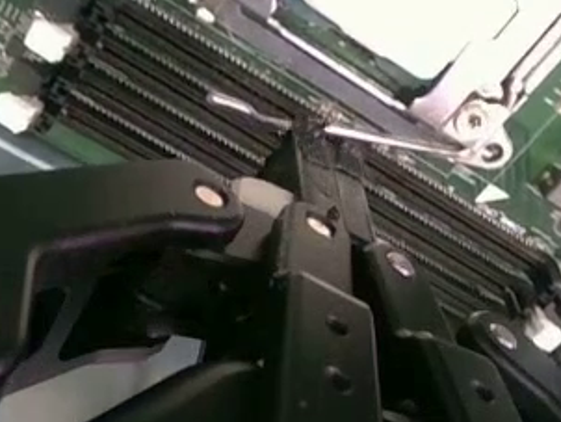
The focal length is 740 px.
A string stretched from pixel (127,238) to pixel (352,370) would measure 3.3cm.
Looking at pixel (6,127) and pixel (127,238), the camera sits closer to pixel (127,238).
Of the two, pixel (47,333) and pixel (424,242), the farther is pixel (424,242).
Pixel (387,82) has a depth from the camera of 17.6cm.
